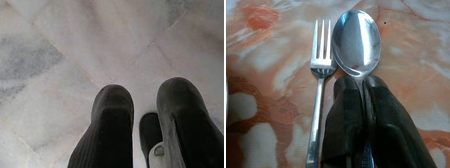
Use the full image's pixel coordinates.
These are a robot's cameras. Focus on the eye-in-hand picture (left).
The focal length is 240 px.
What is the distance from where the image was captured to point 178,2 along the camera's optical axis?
639mm

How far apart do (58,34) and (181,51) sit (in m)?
0.33

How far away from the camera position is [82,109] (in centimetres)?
65.9

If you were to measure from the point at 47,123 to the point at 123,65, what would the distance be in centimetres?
25.4

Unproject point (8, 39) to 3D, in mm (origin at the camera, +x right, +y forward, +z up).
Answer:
(-281, 688, 122)

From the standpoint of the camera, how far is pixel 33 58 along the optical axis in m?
0.68

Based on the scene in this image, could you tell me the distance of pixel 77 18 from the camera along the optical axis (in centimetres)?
66.6

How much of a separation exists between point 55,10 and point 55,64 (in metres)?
0.15

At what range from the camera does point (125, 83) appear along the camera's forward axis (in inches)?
25.58

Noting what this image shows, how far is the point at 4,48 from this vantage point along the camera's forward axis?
0.69m

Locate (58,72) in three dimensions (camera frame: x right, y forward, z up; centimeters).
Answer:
(-14.2, 66.9, 3.1)

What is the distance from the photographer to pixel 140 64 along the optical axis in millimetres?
647

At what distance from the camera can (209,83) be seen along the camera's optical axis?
0.63 m

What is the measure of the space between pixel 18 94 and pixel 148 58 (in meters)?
0.36
